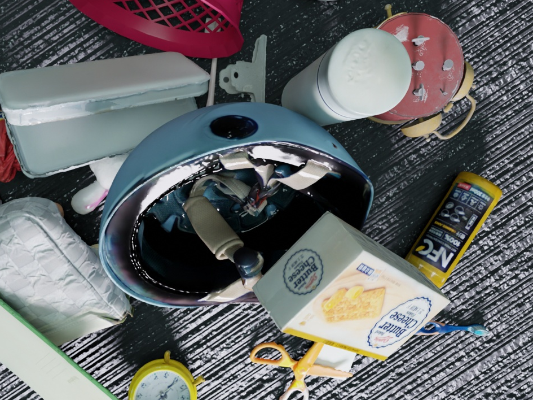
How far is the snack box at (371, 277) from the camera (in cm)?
51.8
